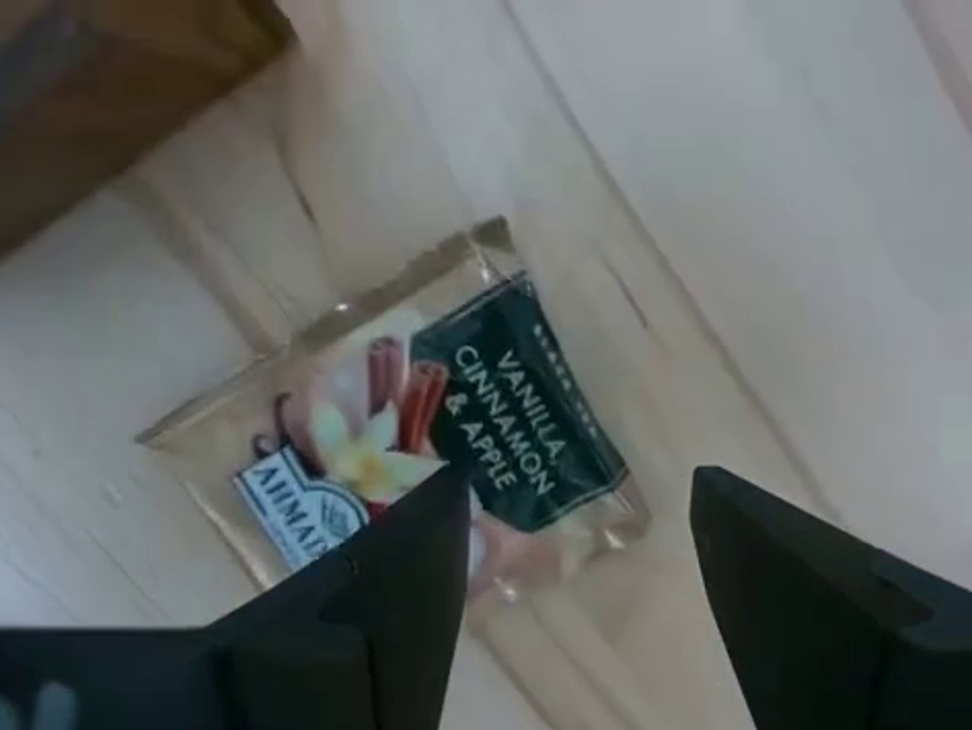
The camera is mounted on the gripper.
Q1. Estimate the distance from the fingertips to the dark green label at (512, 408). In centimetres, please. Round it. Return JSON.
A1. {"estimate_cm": 2}

